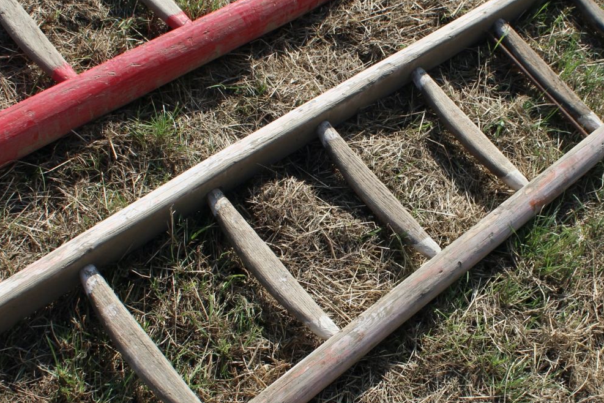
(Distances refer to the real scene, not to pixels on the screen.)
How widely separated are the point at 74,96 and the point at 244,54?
71 cm

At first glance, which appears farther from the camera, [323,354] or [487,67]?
[487,67]

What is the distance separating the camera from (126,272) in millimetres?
2756

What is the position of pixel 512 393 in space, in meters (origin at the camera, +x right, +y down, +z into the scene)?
(0.73, 0.66, 2.73)

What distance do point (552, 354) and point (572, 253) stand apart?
15.7 inches

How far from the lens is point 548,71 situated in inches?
132

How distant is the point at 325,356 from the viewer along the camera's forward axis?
8.27 feet

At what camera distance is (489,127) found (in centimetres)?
327

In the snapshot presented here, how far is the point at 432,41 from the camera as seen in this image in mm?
3235

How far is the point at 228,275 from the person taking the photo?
283 cm

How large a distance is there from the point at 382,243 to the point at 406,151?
422mm

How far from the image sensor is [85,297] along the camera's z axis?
2.69 meters

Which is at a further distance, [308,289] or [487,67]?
[487,67]

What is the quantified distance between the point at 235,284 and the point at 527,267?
3.54ft

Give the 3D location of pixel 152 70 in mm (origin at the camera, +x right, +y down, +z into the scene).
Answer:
(-532, -471, 3010)

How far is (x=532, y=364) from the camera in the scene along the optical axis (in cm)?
279

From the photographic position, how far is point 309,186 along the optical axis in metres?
2.99

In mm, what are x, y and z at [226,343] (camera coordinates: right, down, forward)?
(-244, 468, 2689)

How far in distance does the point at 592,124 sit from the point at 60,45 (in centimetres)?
211

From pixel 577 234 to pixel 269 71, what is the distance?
1.36m
